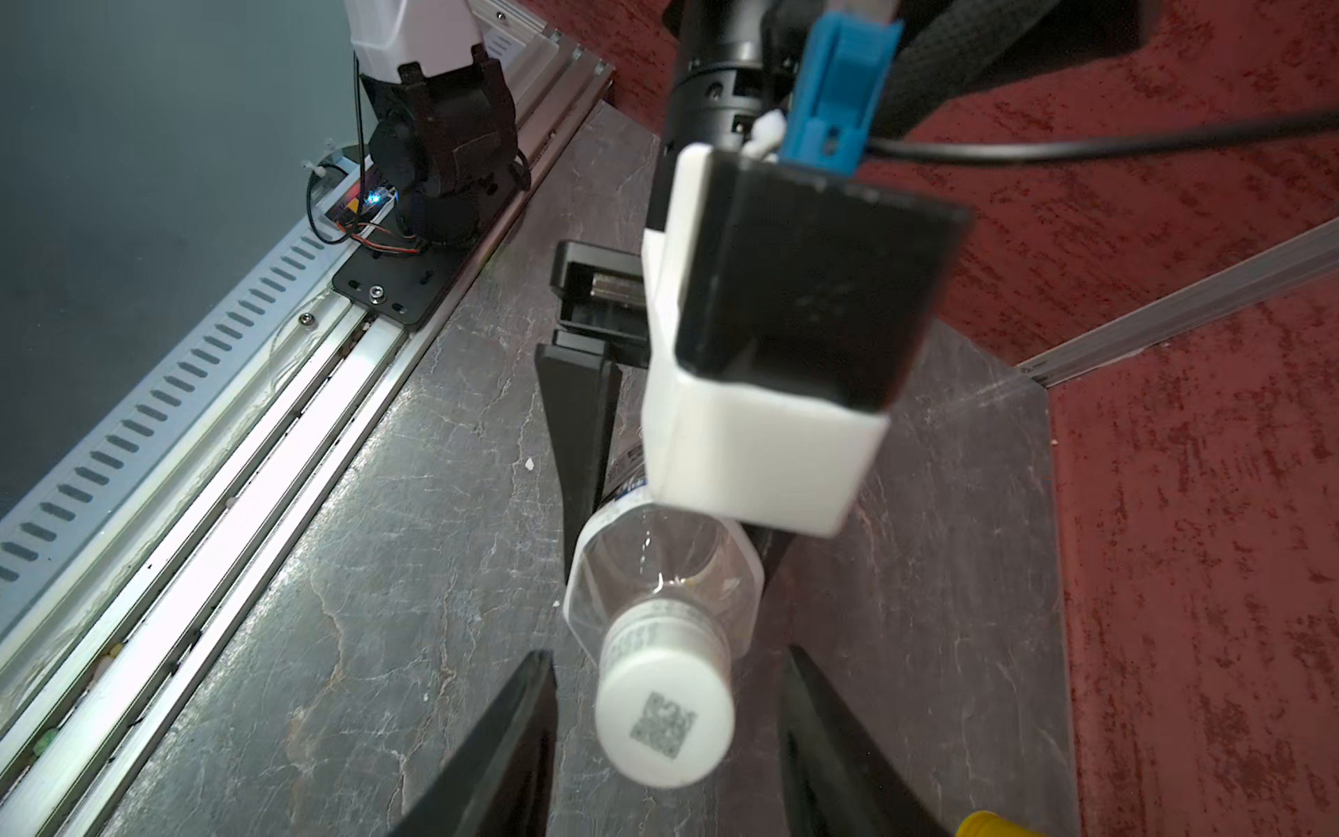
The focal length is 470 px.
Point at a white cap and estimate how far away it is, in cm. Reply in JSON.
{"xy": [664, 716], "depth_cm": 9.3}
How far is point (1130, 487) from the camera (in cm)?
55.0
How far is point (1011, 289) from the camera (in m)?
0.63
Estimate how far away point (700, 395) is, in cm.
5.9
